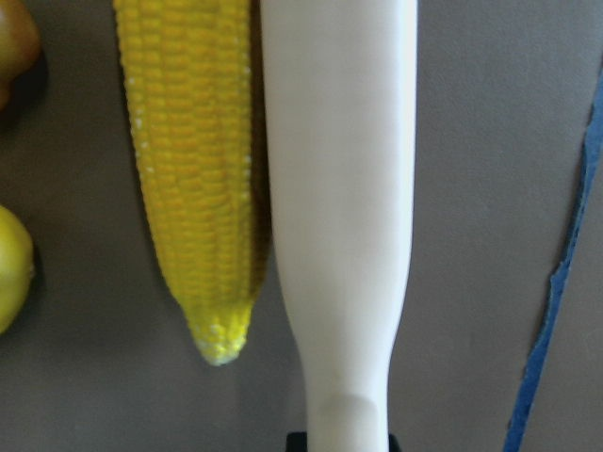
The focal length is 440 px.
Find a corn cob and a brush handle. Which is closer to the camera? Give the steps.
Corn cob: at (183, 47), depth ≈ 12.5 cm
Brush handle: at (340, 56), depth ≈ 9.9 cm
Depths: 9.9 < 12.5
Closer: brush handle
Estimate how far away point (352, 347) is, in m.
0.11
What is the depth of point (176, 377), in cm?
20.9
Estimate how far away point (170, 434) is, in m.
0.22
